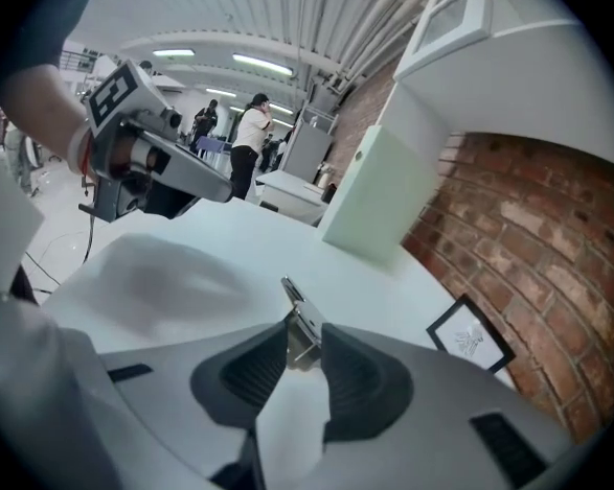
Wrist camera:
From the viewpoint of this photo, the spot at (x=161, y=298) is 12.6 centimeters away.
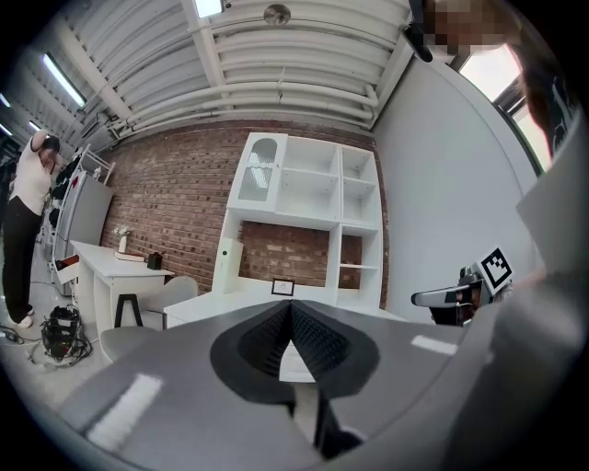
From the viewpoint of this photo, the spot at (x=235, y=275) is 88.0 centimeters away.
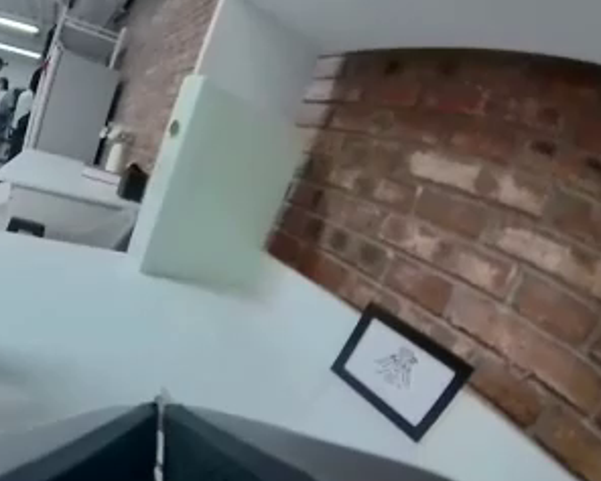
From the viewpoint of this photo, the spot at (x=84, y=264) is 37.0 centimeters away.
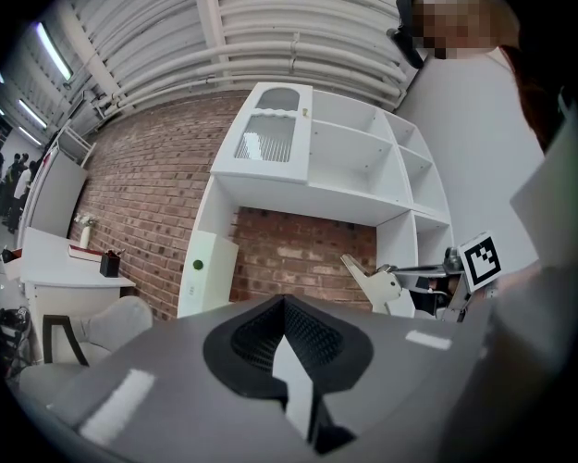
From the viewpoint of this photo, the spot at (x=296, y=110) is 47.1 centimeters away.
